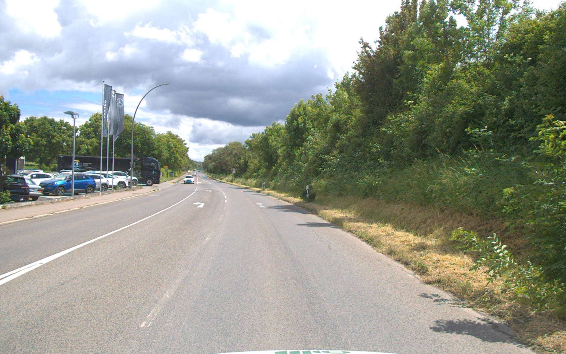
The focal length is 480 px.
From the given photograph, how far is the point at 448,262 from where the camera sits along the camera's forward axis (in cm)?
756

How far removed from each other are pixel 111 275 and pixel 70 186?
32559mm

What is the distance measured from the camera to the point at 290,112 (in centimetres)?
5282

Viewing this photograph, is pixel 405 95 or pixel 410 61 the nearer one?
pixel 410 61

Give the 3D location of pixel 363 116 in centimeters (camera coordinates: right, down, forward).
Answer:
(464, -335, 2917)

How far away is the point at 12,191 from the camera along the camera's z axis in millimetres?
23244

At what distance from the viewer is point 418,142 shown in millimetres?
17019

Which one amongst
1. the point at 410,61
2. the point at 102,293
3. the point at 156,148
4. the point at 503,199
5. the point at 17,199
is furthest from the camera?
the point at 156,148

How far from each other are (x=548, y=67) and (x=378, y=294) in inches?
248

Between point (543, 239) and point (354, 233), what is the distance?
8.14 metres

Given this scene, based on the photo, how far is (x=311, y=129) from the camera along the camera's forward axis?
51039 mm

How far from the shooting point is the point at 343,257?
886 centimetres

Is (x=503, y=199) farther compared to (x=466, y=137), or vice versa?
(x=466, y=137)

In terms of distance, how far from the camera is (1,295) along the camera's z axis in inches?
238

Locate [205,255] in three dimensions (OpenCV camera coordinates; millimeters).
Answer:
(-1580, 1486, 9127)

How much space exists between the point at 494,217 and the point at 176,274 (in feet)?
20.3

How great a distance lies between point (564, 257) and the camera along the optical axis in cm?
481

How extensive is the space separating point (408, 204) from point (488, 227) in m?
5.02

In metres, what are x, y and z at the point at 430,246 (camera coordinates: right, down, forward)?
(2.75, 1.33, 9.15)

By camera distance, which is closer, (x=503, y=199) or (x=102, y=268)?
(x=102, y=268)

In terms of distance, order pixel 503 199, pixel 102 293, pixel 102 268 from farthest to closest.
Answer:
pixel 503 199, pixel 102 268, pixel 102 293

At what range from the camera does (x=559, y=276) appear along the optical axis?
4.86 meters

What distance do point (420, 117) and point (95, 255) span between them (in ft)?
38.7
